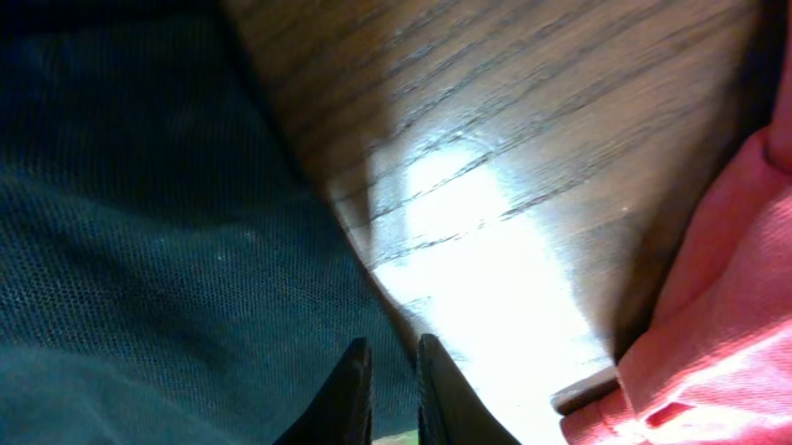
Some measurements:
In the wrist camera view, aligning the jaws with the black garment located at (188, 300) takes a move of five centimetres to the left and one centimetre up.
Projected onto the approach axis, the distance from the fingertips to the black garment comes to one centimetre.
